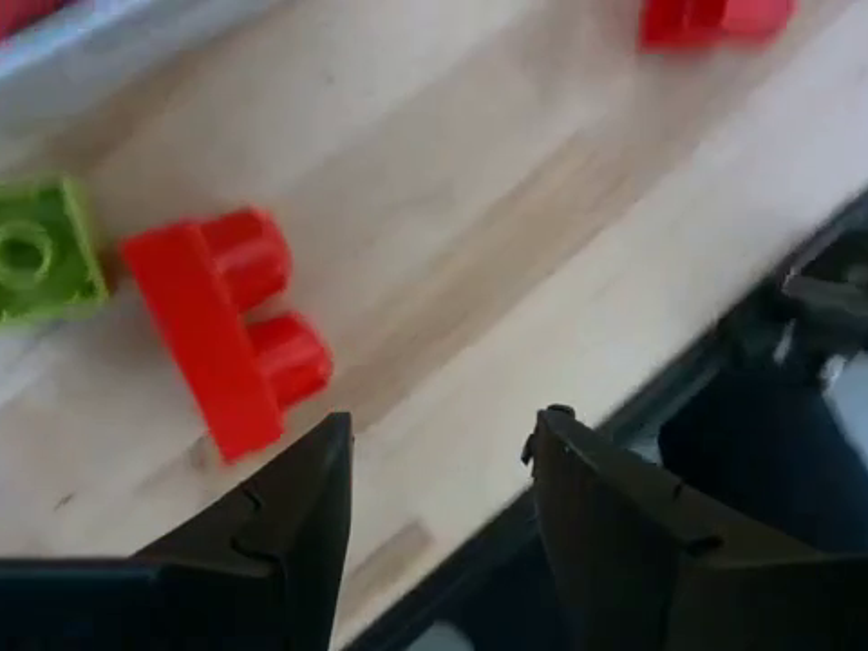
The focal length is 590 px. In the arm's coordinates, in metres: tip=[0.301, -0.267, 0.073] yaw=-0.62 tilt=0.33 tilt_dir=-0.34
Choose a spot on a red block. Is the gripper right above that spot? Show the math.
Red block: pixel (223, 348)
Spot straight below the gripper: (337, 325)
Gap right in the picture ~ -0.037 m
Gap up in the picture ~ 0.005 m, after correcting for the viewing angle (in raw pixels, the point is below the landing spot)
Picture right, in the arm's axes = (cos(yaw), sin(yaw)) = (cos(-0.62), sin(-0.62)) = (0.814, -0.581)
Picture up, in the arm's axes = (-sin(yaw), cos(yaw)) = (0.581, 0.814)
Move = gap right * picture right + gap up * picture up = -0.037 * (0.814, -0.581) + 0.005 * (0.581, 0.814) = (-0.027, 0.026) m
Target = tip + move = (0.301, -0.267) + (-0.027, 0.026) = (0.274, -0.241) m
Distance to move = sqrt((-0.027)**2 + 0.026**2) = 0.037 m
Lined up (within 0.02 m)? 0.037 >= 0.02, so no
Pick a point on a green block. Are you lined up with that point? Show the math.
Green block: pixel (15, 257)
Spot straight below the gripper: (337, 325)
Gap right in the picture ~ -0.083 m
Gap up in the picture ~ 0.028 m
Picture right, in the arm's axes = (cos(yaw), sin(yaw)) = (cos(-0.62), sin(-0.62)) = (0.814, -0.581)
Picture up, in the arm's axes = (-sin(yaw), cos(yaw)) = (0.581, 0.814)
Move = gap right * picture right + gap up * picture up = -0.083 * (0.814, -0.581) + 0.028 * (0.581, 0.814) = (-0.051, 0.071) m
Target = tip + move = (0.301, -0.267) + (-0.051, 0.071) = (0.250, -0.196) m
Distance to move = sqrt((-0.051)**2 + 0.071**2) = 0.087 m
Lined up (within 0.02 m)? 0.087 >= 0.02, so no
